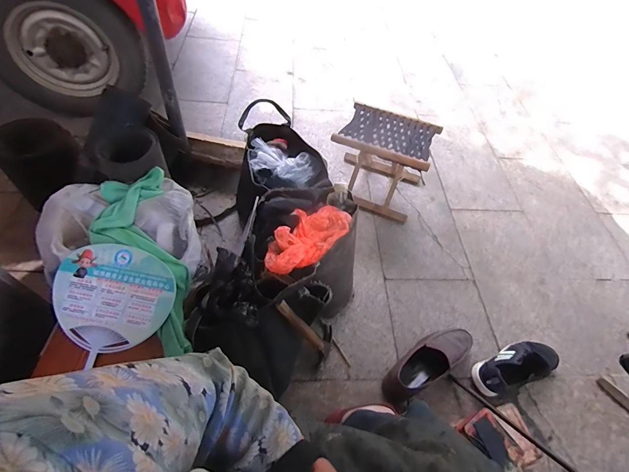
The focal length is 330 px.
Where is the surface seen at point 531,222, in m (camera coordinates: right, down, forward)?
(0.814, -0.052, 1.237)

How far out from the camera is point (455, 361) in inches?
33.97

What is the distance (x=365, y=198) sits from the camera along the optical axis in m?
1.261

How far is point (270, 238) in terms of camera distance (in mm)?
853

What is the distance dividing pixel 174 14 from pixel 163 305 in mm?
1134

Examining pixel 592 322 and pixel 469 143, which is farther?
pixel 469 143

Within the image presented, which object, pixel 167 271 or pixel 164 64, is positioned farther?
pixel 164 64

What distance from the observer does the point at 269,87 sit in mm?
1622

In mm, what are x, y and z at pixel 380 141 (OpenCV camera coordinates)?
(211, -304, 1059)

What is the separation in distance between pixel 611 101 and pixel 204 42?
2.366m

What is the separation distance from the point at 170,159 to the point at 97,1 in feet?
2.252

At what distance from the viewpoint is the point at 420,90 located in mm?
1694

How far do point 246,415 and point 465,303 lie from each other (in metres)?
0.868

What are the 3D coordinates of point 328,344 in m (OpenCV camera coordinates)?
(0.038, 0.295, 0.895)

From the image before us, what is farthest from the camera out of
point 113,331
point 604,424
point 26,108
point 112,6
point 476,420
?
point 26,108

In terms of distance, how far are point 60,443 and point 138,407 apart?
0.064m

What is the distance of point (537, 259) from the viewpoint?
3.734ft

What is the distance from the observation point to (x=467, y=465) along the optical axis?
418 mm

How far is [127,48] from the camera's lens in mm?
1360

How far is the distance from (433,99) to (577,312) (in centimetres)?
114.6

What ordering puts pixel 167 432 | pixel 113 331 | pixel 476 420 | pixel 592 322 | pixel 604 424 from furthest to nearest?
pixel 592 322
pixel 604 424
pixel 476 420
pixel 113 331
pixel 167 432

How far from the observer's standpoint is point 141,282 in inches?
26.13

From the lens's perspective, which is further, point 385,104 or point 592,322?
point 385,104
